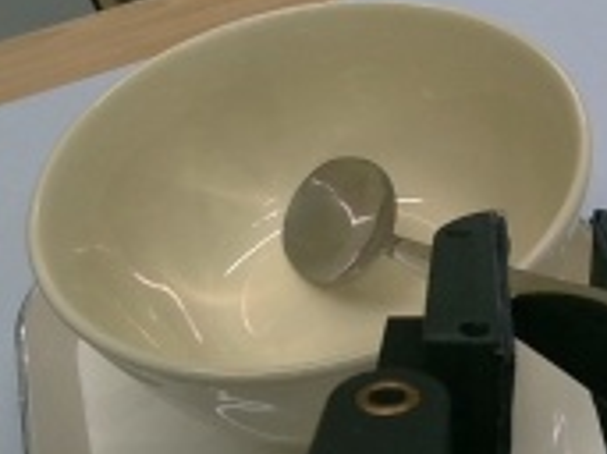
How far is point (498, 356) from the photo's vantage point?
7.6 cm

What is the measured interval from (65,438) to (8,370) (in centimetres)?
4.1

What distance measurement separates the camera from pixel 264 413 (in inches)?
5.80

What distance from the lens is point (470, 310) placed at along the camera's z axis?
0.270ft

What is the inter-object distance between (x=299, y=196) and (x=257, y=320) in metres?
0.04

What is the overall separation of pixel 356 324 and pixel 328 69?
7.1 centimetres

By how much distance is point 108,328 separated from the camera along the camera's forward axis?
0.16 m

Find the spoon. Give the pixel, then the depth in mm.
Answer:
(342, 221), 215 mm

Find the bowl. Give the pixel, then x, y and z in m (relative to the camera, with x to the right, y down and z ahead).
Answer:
[299,186], at (0.000, -0.012, 0.227)

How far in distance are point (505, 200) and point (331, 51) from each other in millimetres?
63

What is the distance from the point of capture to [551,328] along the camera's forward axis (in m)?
0.09

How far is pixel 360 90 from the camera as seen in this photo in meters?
0.22

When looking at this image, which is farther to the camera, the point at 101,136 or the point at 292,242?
the point at 292,242

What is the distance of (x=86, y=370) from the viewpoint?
231 millimetres

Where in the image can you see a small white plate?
(94, 413)

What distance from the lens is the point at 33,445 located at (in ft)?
0.64

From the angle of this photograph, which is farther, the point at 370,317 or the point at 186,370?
the point at 370,317

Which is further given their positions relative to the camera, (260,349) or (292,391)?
(260,349)

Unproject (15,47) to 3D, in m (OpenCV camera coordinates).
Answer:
(-0.138, -0.089, 0.418)

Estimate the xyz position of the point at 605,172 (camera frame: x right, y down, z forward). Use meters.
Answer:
(0.099, -0.018, 0.240)
